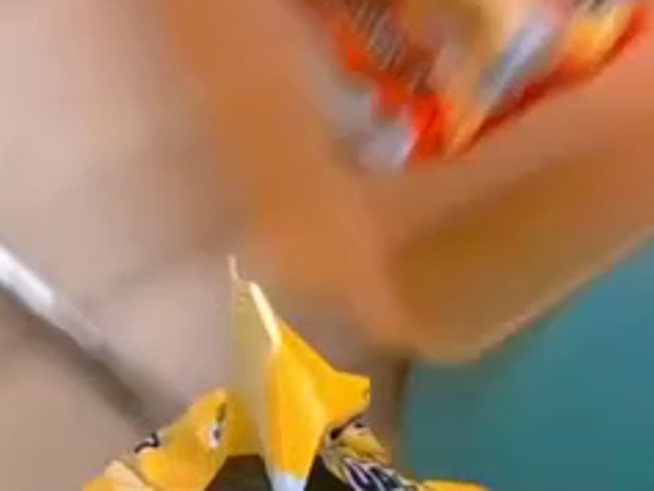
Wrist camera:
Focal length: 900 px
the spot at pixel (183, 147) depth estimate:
247 mm
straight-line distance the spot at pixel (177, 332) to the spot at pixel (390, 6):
101 mm
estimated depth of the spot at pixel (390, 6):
227 mm
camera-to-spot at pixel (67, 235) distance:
231 mm
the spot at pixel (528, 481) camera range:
222 mm
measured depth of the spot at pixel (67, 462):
232 mm
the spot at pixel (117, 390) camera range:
239 mm
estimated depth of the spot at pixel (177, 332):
248 mm
